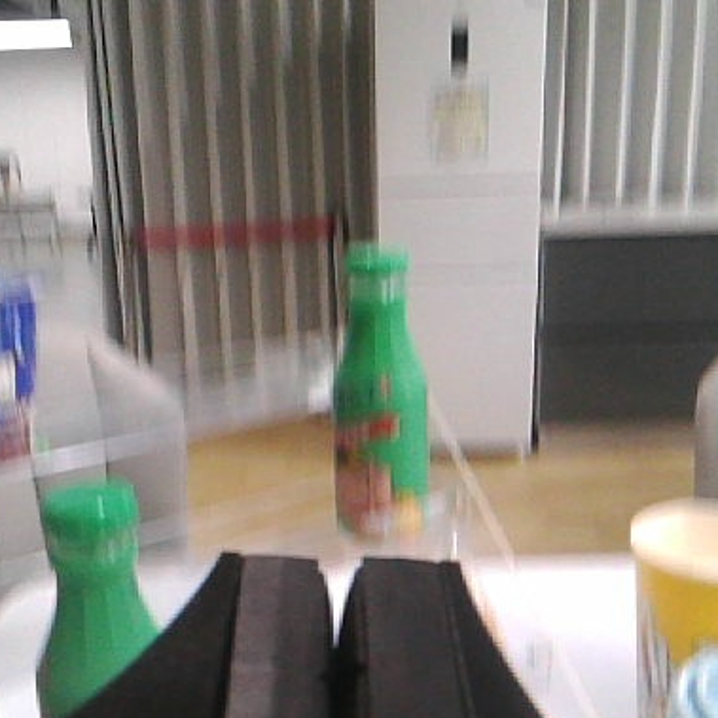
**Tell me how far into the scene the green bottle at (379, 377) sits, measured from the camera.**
23.4 inches

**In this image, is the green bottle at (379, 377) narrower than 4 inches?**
yep

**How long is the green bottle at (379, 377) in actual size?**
7.5 inches

